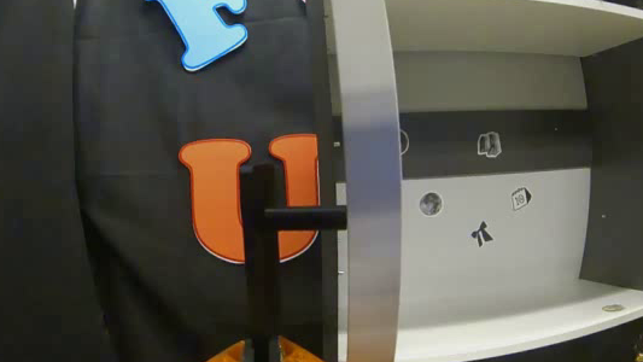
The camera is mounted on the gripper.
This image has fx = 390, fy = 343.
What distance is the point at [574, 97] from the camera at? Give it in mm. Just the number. 543
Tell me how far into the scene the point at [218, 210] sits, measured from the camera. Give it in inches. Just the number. 29.6
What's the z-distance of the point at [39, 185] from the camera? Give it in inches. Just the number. 25.3
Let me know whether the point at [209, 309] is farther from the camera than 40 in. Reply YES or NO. NO.
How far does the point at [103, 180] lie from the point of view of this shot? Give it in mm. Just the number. 739
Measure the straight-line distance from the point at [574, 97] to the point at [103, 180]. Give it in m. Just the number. 0.943
